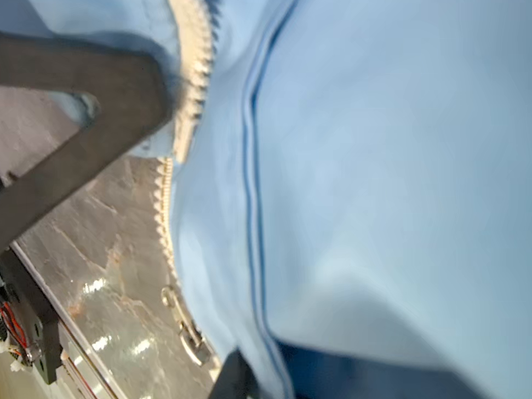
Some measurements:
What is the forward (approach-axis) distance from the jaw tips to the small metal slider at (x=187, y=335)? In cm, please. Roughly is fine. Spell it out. three centimetres
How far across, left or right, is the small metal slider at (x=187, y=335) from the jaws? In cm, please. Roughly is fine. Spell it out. three centimetres left
